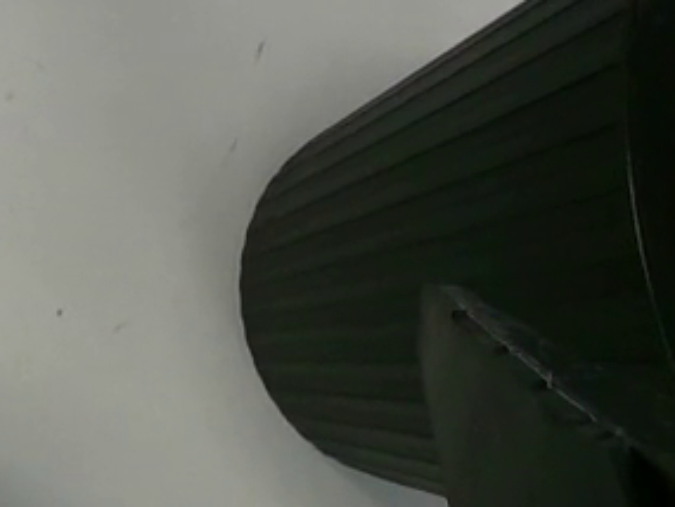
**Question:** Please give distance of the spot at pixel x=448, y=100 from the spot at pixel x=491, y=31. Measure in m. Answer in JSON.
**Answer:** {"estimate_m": 0.030}

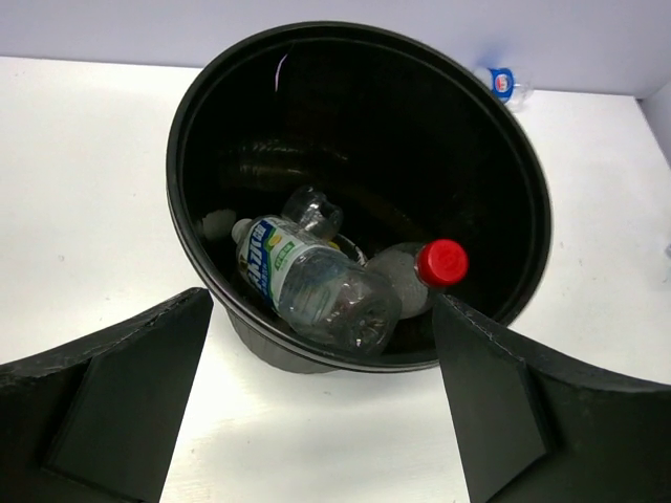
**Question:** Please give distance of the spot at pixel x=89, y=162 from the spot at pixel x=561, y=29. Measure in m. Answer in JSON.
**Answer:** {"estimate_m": 0.685}

